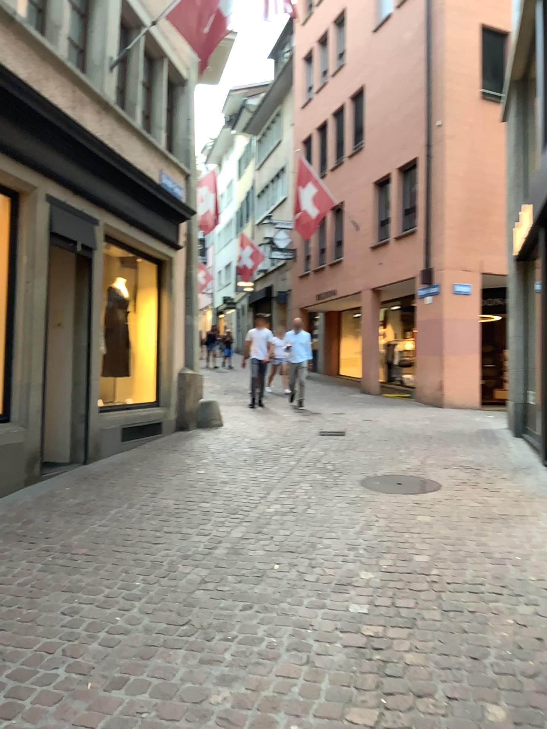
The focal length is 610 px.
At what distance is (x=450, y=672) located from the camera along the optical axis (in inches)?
92.5

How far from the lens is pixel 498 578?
322cm

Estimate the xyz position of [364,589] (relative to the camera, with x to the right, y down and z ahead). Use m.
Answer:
(0.48, 1.20, 3.13)

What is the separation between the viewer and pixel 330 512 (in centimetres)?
451

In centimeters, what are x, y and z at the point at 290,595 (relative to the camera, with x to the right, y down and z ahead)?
(9, 121, 308)

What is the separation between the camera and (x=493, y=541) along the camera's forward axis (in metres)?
3.79

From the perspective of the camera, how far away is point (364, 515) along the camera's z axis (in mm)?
4414

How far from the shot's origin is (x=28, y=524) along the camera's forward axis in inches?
164

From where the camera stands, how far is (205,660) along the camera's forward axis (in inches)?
96.9

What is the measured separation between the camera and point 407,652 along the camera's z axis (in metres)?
2.50

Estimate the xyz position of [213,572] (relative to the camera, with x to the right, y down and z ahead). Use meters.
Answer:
(-0.33, 1.20, 3.39)

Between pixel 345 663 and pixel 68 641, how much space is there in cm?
118

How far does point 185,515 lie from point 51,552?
1071 millimetres

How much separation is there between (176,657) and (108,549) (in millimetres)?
1385

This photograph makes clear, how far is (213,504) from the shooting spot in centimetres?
477
